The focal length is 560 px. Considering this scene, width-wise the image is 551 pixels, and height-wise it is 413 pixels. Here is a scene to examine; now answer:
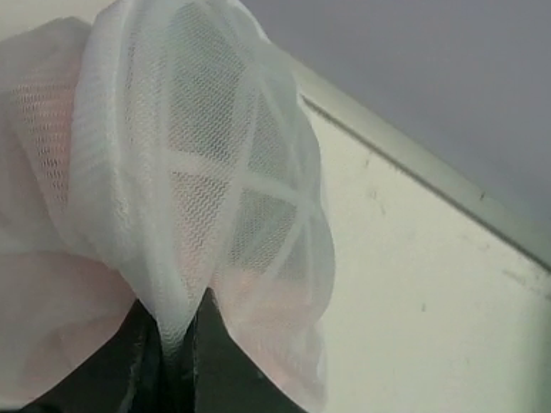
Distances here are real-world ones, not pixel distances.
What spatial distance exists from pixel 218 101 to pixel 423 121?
0.238 metres

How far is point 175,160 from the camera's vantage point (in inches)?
5.27

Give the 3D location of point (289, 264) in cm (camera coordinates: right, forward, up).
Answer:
(0.4, 16.2, -1.7)

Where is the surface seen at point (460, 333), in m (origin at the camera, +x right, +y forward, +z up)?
(0.111, 0.347, -0.077)

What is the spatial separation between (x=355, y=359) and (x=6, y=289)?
19.2cm

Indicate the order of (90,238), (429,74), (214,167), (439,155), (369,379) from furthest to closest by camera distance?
(439,155), (429,74), (369,379), (214,167), (90,238)

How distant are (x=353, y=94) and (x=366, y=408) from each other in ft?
0.605

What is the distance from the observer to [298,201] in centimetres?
17.0

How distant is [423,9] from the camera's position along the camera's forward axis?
0.292 metres

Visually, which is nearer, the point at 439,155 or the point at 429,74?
the point at 429,74

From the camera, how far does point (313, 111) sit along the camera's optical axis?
33.6cm

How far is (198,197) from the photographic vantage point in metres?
0.137

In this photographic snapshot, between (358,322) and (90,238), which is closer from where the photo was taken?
(90,238)

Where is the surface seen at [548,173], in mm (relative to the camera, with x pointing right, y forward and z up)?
(174, 371, 21)

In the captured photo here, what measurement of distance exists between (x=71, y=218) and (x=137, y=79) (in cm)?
3.7

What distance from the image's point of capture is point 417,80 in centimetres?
33.5

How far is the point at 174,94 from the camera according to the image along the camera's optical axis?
13.9 cm

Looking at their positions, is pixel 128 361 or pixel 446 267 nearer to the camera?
pixel 128 361

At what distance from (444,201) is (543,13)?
0.430ft

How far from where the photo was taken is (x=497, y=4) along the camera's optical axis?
0.912 feet

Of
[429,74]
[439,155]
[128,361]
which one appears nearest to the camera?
[128,361]

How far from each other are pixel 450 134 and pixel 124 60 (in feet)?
0.920

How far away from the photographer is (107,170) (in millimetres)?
117
